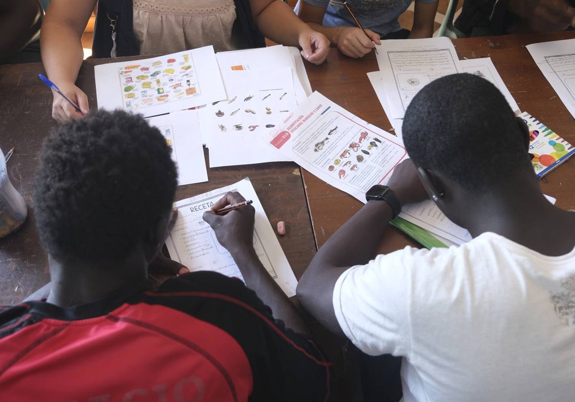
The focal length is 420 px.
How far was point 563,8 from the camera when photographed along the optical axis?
142cm

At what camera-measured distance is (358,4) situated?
4.93 ft

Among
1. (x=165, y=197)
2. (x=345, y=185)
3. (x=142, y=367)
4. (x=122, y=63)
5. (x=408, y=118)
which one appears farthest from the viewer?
(x=122, y=63)

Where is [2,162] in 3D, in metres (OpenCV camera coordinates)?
(-0.58, -0.08, 0.85)

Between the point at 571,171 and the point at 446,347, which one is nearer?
the point at 446,347

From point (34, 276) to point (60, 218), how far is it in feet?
1.16

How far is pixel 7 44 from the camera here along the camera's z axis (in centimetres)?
139

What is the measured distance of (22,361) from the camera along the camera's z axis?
0.51m

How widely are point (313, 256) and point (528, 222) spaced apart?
0.39 meters

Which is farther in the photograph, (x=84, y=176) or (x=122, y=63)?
(x=122, y=63)

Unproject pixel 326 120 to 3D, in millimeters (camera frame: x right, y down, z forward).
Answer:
(100, -210, 1080)

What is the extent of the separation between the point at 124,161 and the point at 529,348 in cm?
60

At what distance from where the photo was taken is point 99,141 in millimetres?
556

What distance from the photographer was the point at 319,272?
79 cm

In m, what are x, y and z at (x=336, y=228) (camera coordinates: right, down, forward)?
(0.10, 0.06, 0.89)

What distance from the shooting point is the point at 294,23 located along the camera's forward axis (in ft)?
4.41

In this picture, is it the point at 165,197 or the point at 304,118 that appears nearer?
the point at 165,197

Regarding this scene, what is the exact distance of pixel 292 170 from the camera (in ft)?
3.26

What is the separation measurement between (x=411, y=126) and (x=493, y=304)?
314 mm

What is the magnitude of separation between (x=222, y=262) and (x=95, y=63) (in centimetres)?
75

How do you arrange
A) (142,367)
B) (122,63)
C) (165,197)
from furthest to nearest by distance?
(122,63), (165,197), (142,367)

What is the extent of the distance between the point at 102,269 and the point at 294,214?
0.44 meters

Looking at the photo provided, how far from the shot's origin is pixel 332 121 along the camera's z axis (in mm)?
1078
